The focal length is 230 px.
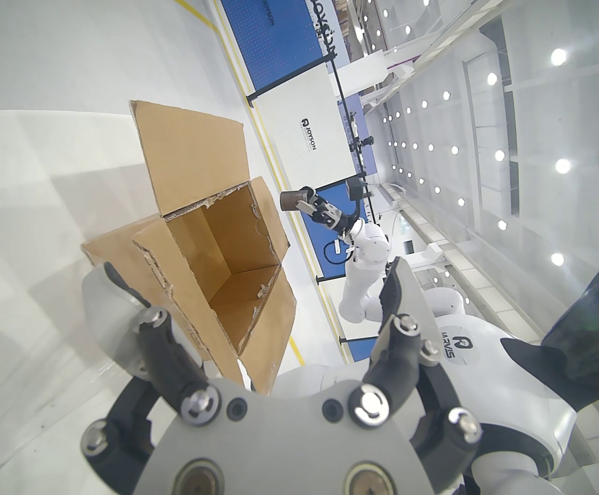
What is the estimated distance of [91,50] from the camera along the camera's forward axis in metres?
1.015

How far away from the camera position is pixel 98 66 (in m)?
1.047

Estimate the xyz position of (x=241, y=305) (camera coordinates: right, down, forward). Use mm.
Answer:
(-92, 112, 462)

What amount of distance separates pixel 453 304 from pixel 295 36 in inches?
125.59

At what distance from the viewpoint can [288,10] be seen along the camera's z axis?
7.568ft

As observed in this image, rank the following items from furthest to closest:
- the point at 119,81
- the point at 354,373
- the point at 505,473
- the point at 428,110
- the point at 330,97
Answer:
1. the point at 428,110
2. the point at 330,97
3. the point at 119,81
4. the point at 354,373
5. the point at 505,473

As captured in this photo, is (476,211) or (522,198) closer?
(522,198)

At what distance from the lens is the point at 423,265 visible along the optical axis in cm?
633.4

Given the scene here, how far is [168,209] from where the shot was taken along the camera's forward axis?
0.876 ft

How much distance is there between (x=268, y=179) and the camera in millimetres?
2911

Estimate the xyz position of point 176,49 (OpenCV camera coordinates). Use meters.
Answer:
(-0.883, -1.626, 1.695)

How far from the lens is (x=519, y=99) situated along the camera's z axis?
357.1cm

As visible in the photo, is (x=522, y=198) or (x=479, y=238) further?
(x=479, y=238)

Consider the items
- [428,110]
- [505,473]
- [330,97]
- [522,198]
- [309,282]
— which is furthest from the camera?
[428,110]

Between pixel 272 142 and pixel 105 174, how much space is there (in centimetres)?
294.4

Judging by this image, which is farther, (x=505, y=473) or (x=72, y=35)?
(x=72, y=35)

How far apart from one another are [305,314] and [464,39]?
246.47 inches

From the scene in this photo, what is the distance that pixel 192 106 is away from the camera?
1.734m

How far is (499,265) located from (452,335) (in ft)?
20.837

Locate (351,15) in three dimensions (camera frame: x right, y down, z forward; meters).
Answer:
(1.450, -5.222, 4.593)

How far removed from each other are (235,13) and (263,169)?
1.799 metres

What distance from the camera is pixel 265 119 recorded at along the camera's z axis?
2.879 metres

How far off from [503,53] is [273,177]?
4869 mm
